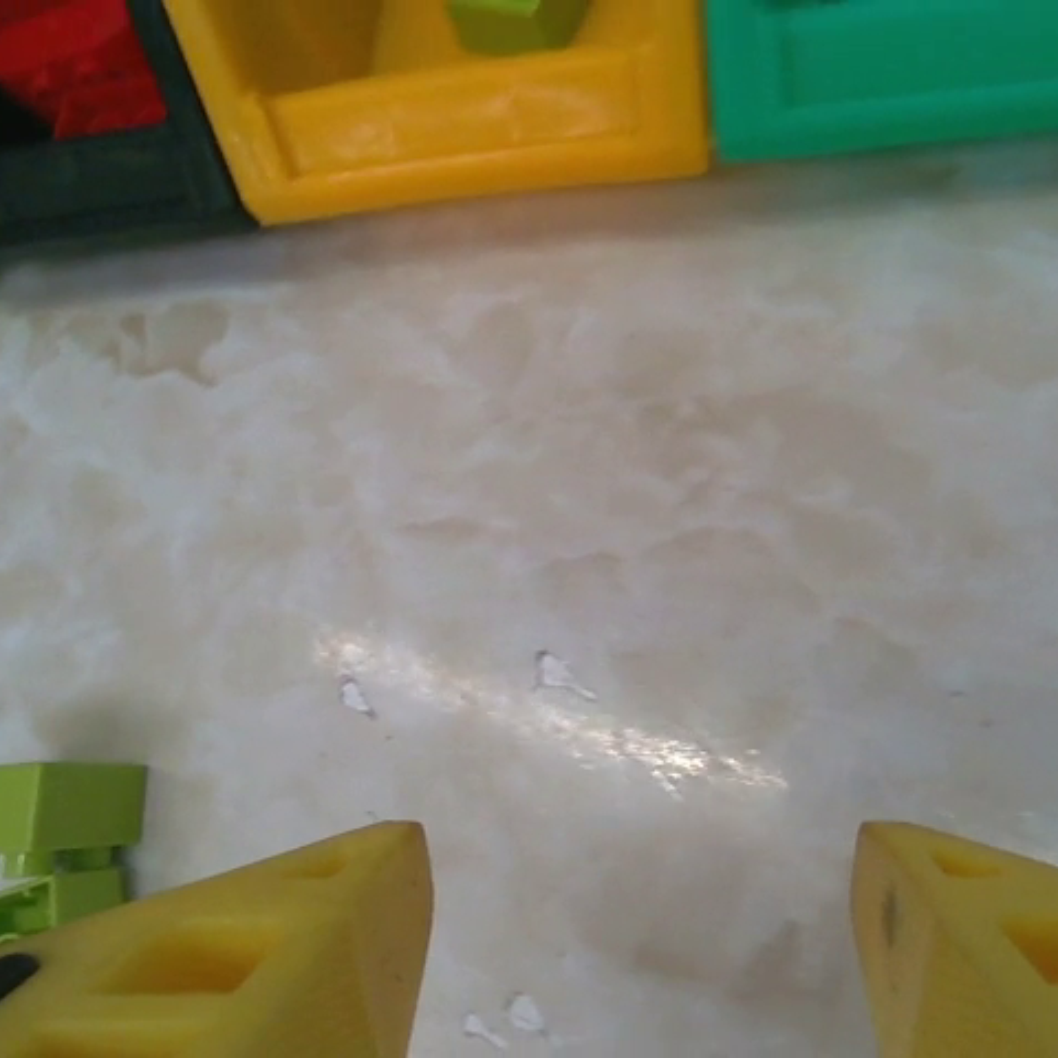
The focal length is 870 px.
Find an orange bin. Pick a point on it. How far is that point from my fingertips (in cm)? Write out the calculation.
Where the fingertips would meet: pixel (643, 866), depth ≈ 9.3 cm
Orange bin: pixel (344, 104), depth ≈ 21.0 cm
Ahead = object depth - fingertip depth = 21.0 - 9.3 = 11.7 cm
Right of the fingertips ≈ -7.2 cm
Down from the fingertips ≈ -14.1 cm
Total distance = √(ahead² + right² + down²) = √(11.7² + (-7.2)² + (-14.1)²) = 19.7 cm
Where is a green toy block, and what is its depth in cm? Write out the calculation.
Location: (47, 816)
Opposite edges: (36, 763), (43, 873)
Span in the image = √((43 - 36)² + (873 - 763)²) = 110 px
Real span ≈ 2.5 cm
Distance from the camera = focal length × real span / span in the image = 870 × 2.5 / 110 = 19.8 cm
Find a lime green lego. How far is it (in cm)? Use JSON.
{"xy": [7, 915], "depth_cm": 19.4}
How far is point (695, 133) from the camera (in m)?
0.194
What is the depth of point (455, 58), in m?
0.255
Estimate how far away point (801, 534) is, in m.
0.199
